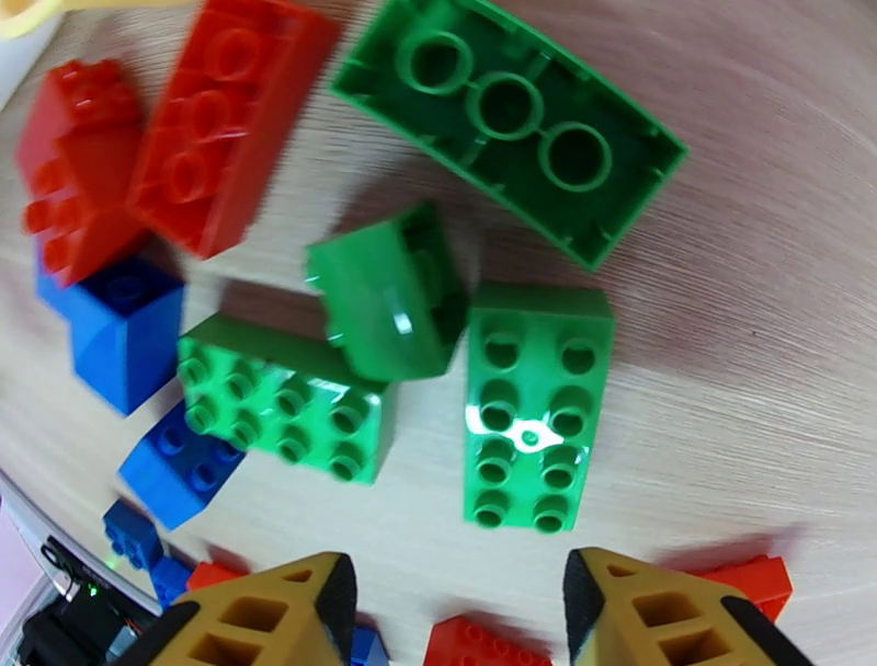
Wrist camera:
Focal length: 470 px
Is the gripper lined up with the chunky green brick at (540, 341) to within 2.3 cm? no
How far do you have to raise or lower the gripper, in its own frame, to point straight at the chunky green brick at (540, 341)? up by 41 mm
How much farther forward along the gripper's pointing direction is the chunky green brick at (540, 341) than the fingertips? 28 mm
